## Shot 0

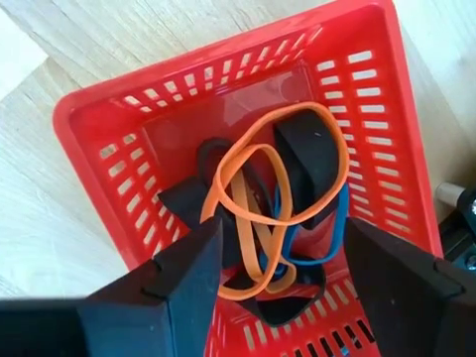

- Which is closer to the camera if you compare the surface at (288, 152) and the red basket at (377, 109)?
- The red basket at (377, 109).
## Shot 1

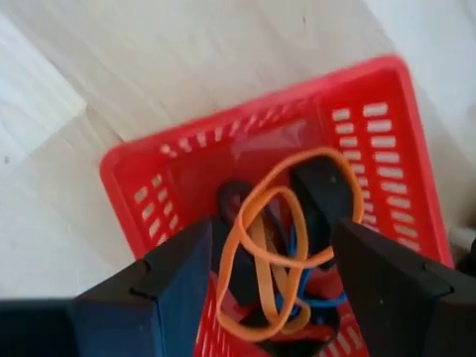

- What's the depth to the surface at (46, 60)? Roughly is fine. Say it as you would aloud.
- Fifteen centimetres.
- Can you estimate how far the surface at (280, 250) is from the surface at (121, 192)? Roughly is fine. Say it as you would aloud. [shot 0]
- Seven centimetres.
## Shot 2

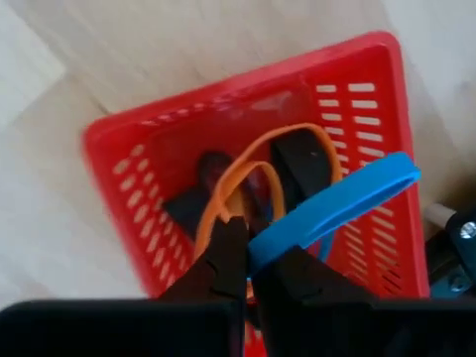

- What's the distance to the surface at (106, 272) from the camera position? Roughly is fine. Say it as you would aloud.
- Eighteen centimetres.
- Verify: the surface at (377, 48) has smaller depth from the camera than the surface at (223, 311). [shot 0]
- Yes.
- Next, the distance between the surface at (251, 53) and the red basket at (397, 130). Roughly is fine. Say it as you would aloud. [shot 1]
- Eight centimetres.
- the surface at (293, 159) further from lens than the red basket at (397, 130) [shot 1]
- Yes.
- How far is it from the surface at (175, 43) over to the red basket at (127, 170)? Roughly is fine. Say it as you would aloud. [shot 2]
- Seven centimetres.
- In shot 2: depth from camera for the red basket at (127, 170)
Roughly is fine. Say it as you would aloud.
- Thirteen centimetres.
